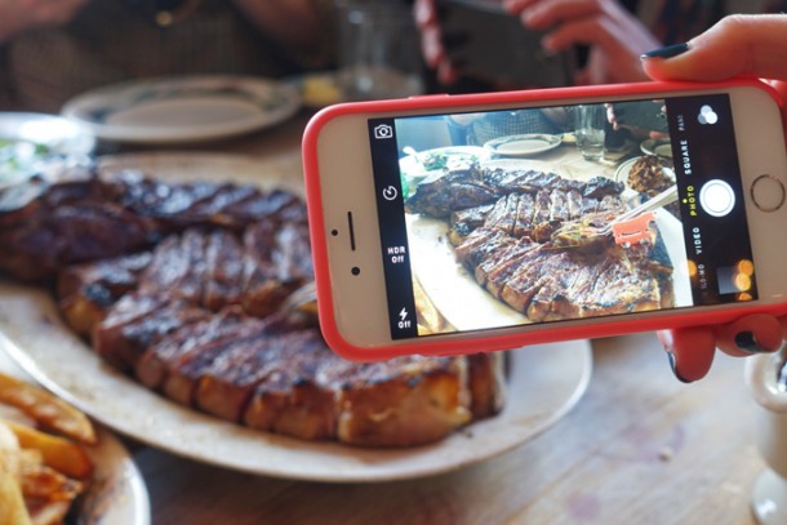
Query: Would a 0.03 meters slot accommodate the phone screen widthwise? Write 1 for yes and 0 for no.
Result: 0
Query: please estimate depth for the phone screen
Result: approx. 0.346 meters
